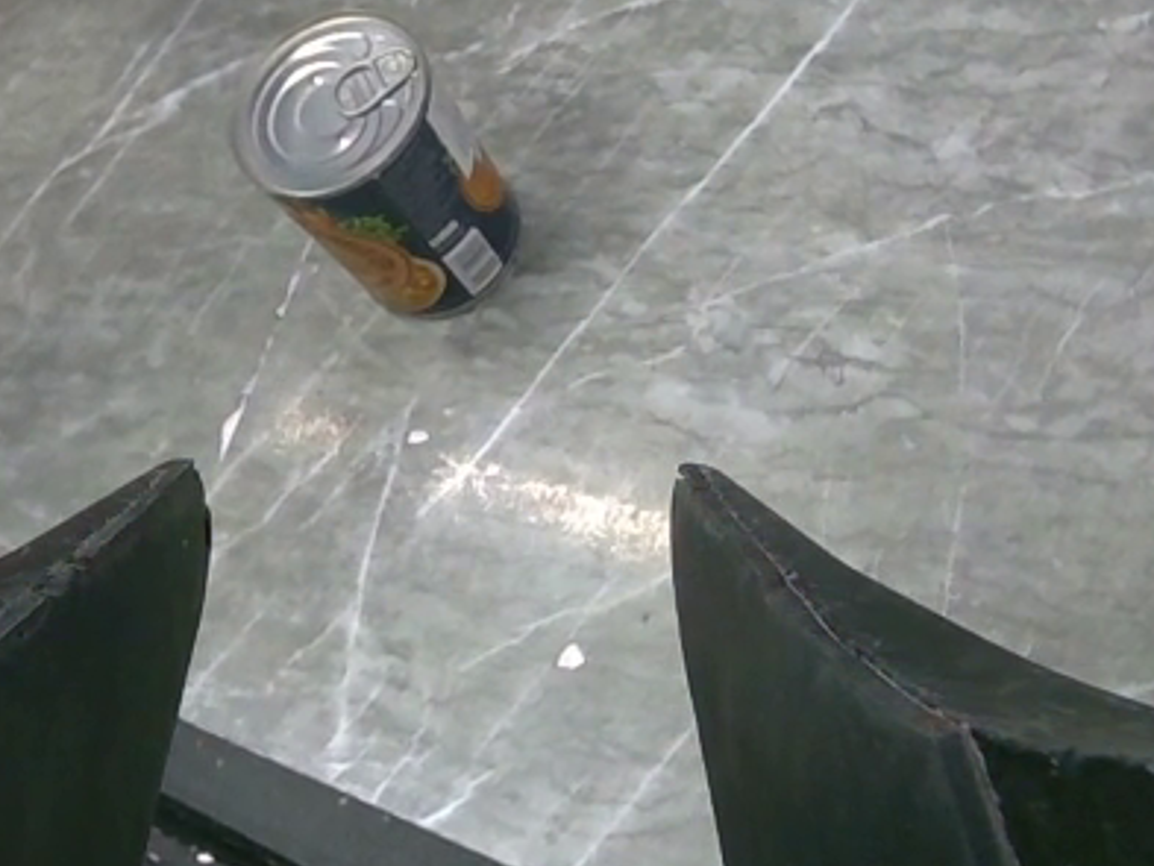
* **the small brown tin can located at column 380, row 206 width estimate (cm):** 6.7
* **true length of the small brown tin can located at column 380, row 206 (cm):** 12.2
* **the small brown tin can located at column 380, row 206 z distance from camera (cm):** 39.4
